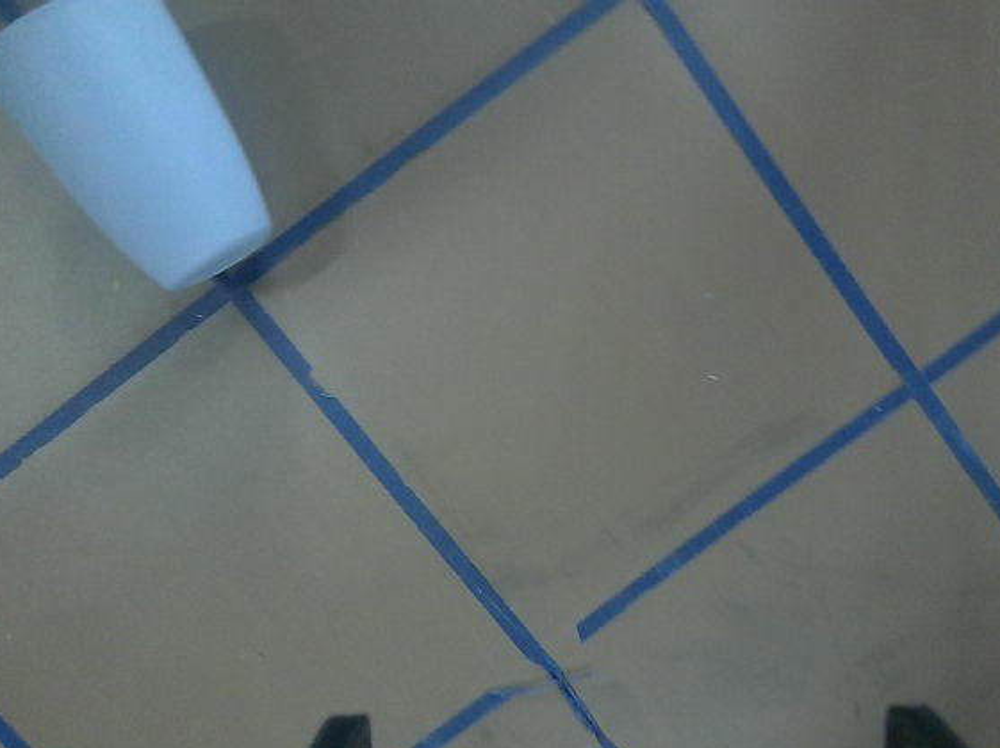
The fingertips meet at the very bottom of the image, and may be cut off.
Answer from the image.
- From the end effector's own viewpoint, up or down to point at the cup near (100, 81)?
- up
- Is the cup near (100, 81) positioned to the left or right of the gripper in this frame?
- left
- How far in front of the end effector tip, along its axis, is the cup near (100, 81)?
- 172 millimeters
